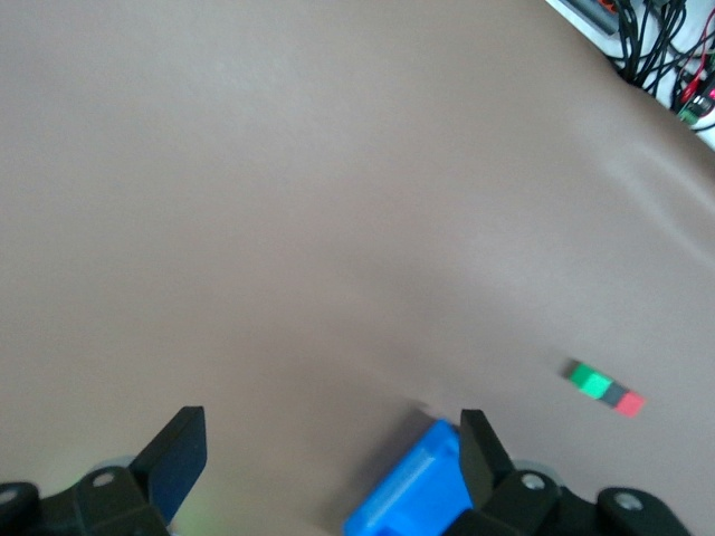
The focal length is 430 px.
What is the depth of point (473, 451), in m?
0.13
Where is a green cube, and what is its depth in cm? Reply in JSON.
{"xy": [589, 380], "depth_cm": 65.0}
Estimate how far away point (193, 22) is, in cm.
54.1
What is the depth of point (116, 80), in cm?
55.5
